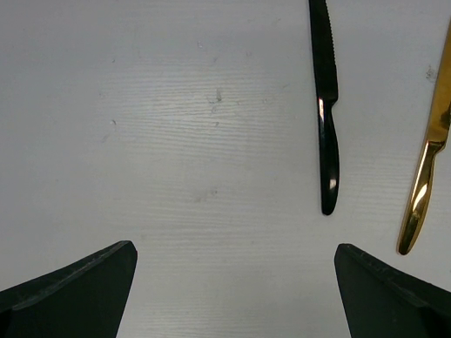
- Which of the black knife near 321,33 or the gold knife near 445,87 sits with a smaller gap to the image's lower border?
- the gold knife
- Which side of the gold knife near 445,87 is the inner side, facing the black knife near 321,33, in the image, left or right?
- left
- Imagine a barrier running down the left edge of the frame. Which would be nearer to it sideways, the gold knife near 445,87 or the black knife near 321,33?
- the black knife
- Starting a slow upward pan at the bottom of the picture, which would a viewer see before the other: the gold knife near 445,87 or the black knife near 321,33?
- the gold knife
